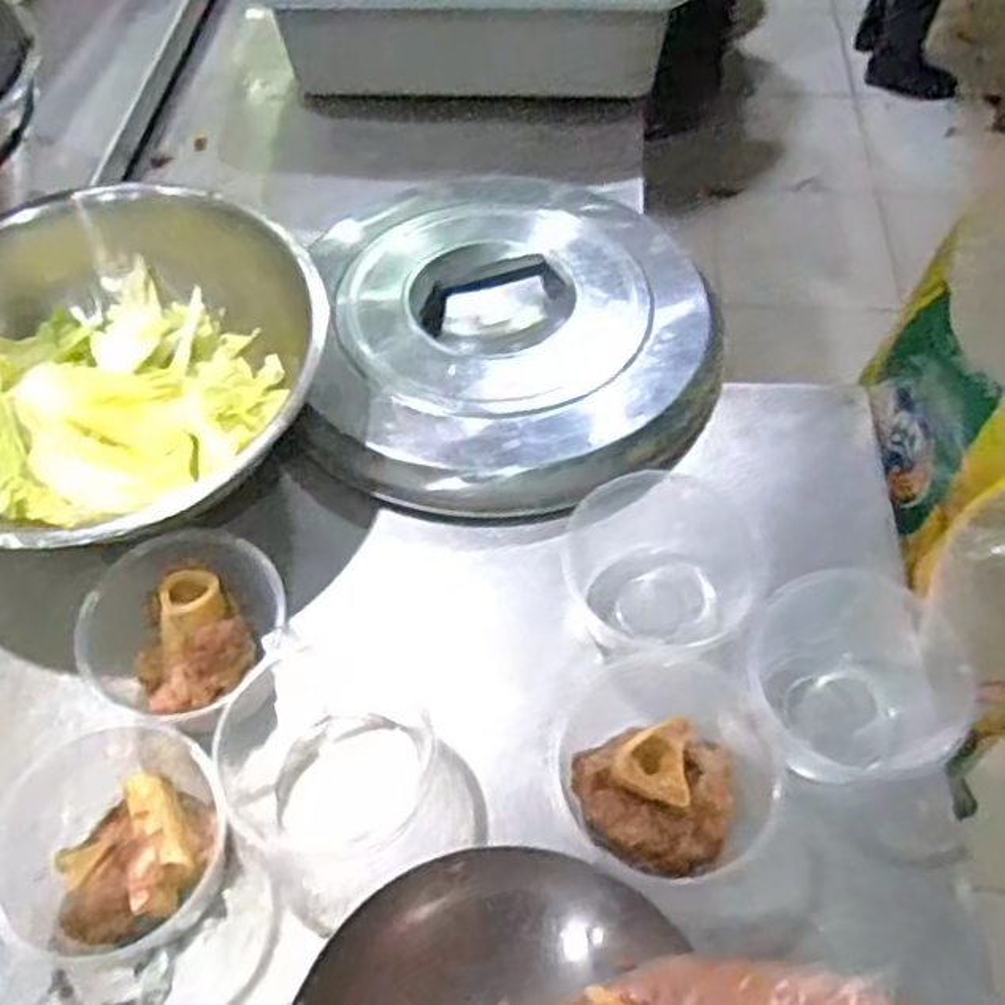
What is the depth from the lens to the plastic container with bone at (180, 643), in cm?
68.5
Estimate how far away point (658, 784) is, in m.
0.61
